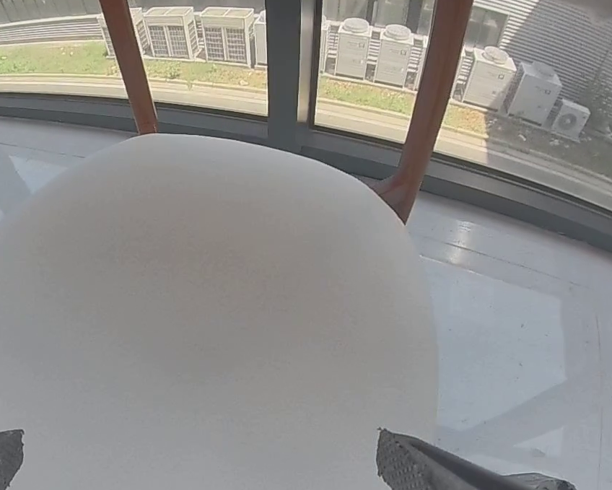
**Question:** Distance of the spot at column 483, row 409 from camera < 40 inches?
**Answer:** yep

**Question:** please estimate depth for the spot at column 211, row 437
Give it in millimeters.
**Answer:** approximately 198 millimeters

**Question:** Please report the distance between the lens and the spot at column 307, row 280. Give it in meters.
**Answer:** approximately 0.264 meters

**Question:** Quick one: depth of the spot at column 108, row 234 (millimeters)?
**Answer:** approximately 277 millimeters

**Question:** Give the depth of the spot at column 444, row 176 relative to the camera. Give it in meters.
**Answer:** approximately 0.912 meters

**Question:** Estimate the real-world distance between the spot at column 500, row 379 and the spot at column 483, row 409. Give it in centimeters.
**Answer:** approximately 7.3 centimeters

